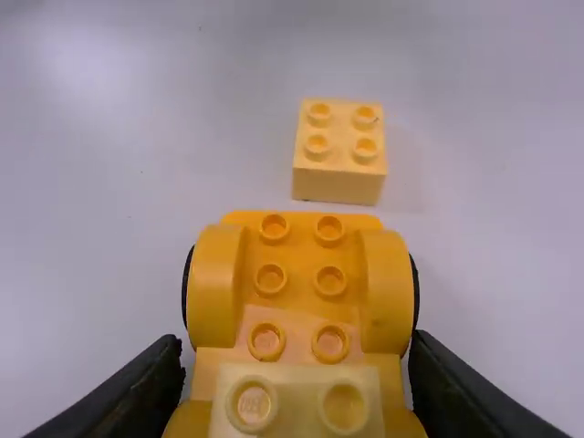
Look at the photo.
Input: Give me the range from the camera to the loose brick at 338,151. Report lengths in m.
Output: 0.12 metres
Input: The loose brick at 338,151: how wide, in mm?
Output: 32 millimetres
